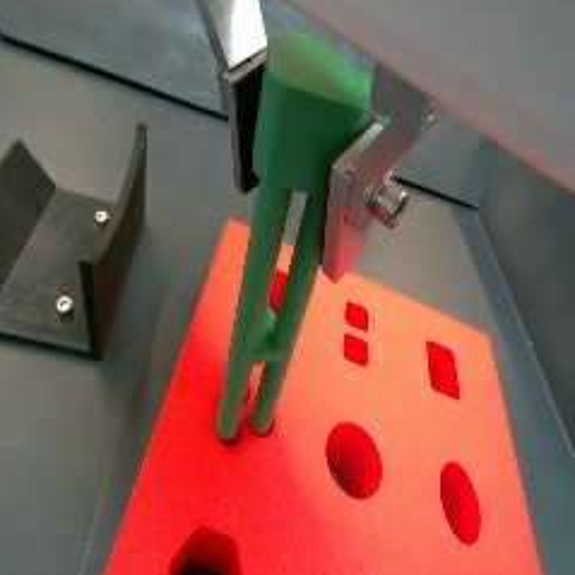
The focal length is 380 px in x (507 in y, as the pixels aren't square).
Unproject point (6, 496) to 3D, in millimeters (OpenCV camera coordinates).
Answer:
(-158, 88, 206)

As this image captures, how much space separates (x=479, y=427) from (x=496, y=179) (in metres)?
0.344

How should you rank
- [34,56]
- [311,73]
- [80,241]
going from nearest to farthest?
1. [311,73]
2. [80,241]
3. [34,56]

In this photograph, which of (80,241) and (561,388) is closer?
(80,241)

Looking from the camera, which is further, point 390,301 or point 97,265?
point 390,301

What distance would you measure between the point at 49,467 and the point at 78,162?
22.9cm

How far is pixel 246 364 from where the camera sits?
16.8 centimetres

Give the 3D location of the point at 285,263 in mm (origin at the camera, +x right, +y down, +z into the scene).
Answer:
(-2, -14, 292)

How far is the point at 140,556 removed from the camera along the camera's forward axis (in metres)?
0.168

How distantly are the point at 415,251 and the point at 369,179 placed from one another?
0.352 metres

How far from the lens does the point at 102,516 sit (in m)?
0.214

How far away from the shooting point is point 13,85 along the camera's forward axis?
0.389 m

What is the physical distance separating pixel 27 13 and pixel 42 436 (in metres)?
0.394

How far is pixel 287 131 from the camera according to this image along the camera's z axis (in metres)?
0.116

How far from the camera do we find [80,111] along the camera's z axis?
39.8 centimetres

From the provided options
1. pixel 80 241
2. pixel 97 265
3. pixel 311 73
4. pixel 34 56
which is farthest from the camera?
pixel 34 56

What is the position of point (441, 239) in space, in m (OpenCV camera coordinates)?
(0.190, -0.045, 0.465)

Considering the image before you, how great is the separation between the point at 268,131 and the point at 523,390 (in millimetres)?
362

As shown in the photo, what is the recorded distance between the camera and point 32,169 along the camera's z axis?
304mm

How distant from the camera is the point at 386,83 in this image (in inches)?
3.88

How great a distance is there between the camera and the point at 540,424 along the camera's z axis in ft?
1.150

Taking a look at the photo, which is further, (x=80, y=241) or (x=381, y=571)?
(x=80, y=241)

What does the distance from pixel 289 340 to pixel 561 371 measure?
341mm
